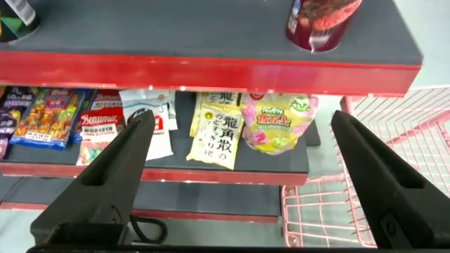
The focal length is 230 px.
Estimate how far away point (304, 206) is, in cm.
107.7
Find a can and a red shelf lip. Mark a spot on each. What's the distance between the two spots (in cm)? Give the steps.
Can: pixel (319, 17), depth ~ 22.6 cm
Red shelf lip: pixel (17, 169), depth ~ 66.1 cm
Difference across the image ~ 72.1 cm
Depth difference = 66.1 - 22.6 = 43.5 cm
Total distance = sqrt(difference across the image**2 + depth difference**2) = sqrt(72.1**2 + 43.5**2) = 84.2 cm
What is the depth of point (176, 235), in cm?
103.5
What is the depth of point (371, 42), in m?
0.268
